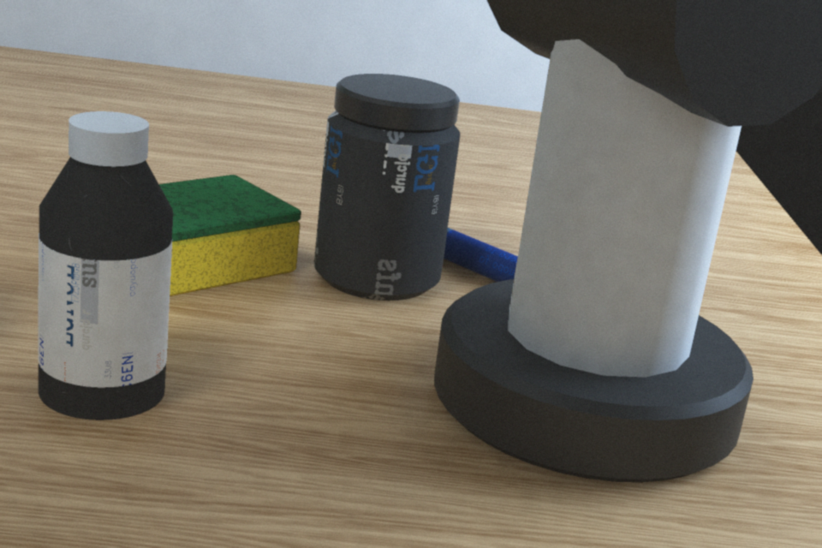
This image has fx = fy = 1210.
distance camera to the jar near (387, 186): 60.1cm
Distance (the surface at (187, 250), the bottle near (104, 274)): 13.8cm
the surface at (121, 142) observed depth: 45.4cm
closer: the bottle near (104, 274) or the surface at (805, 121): the bottle near (104, 274)
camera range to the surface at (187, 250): 59.9cm
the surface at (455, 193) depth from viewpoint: 81.4cm
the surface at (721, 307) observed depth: 67.9cm
